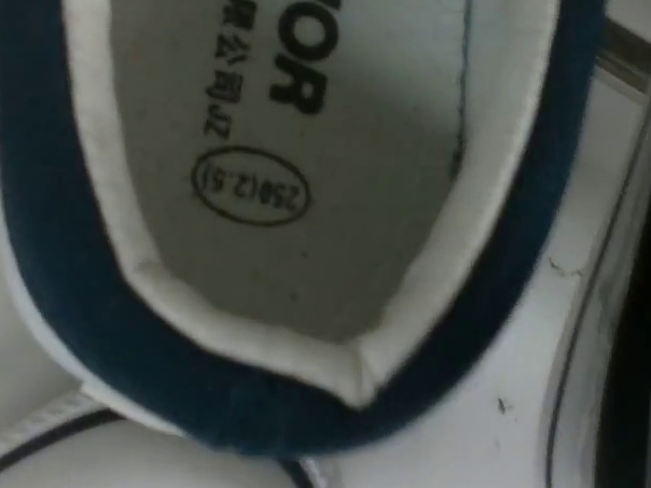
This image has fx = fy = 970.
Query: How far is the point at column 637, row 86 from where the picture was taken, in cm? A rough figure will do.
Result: The camera sees the point at column 637, row 86 at a depth of 25 centimetres.
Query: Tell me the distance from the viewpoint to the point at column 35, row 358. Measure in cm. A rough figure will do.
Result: Measured from the camera, the point at column 35, row 358 is 22 centimetres away.
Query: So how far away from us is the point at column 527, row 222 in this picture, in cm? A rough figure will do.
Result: From the lens, the point at column 527, row 222 is about 10 centimetres away.
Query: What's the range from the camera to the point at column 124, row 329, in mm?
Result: In this image, the depth of the point at column 124, row 329 is roughly 88 millimetres.
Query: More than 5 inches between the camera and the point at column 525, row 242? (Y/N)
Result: N.
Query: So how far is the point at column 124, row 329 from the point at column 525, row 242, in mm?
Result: The 3D distance between the point at column 124, row 329 and the point at column 525, row 242 comes to 40 millimetres.
